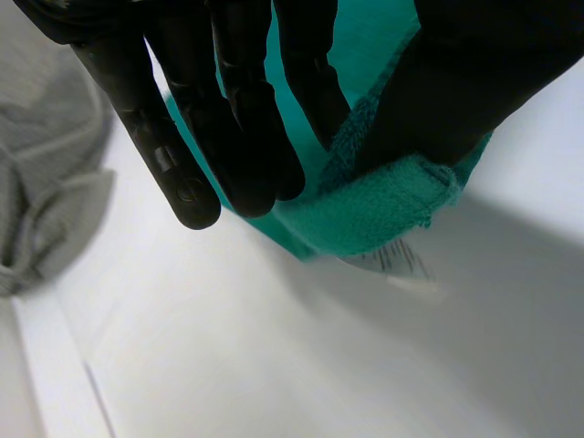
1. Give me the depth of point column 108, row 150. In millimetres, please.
Roughly 399 millimetres
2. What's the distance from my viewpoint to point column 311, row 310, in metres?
Roughly 0.197 metres
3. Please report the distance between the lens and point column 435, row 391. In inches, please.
Roughly 6.1 inches
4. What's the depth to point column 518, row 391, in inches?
Roughly 5.6 inches
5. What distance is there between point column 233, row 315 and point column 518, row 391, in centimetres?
Roughly 15.4 centimetres
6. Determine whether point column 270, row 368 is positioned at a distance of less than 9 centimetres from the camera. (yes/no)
No
